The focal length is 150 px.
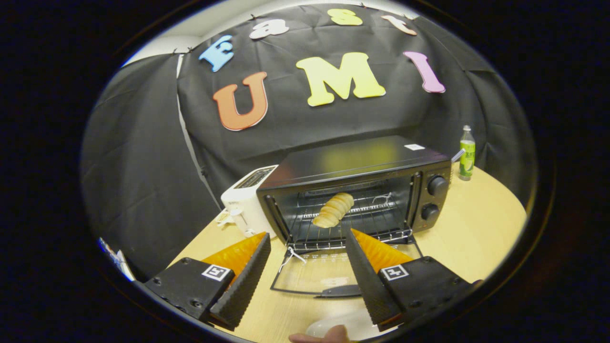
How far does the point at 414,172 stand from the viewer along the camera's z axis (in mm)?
177

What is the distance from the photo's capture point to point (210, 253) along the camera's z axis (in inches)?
11.55

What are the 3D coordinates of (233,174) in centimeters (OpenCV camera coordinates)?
(-39.1, 0.7, 72.1)

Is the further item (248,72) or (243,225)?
(248,72)

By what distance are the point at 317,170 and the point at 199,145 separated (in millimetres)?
786

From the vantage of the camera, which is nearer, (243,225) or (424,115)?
(243,225)

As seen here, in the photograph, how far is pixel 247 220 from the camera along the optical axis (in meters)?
0.312

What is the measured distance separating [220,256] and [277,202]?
0.562 ft

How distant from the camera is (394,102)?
497 mm

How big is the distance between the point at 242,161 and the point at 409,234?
711 millimetres

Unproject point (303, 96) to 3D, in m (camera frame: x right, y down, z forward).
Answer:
(-0.023, -0.365, 0.560)

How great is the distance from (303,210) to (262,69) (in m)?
0.722

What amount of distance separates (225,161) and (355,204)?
2.127 ft

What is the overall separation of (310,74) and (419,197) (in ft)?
2.136

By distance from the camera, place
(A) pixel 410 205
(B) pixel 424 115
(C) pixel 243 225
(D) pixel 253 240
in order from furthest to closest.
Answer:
(B) pixel 424 115, (C) pixel 243 225, (A) pixel 410 205, (D) pixel 253 240

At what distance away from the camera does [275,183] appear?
230 mm

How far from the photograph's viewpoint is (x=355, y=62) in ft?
1.545

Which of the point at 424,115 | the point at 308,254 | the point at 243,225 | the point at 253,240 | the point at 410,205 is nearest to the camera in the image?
the point at 253,240

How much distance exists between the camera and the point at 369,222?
0.286 meters

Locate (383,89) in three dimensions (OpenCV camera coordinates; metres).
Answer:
(0.312, -0.401, 0.490)

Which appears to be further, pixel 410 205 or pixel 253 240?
pixel 410 205

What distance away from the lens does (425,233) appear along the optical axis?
9.17 inches

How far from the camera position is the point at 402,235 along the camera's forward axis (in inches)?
8.73
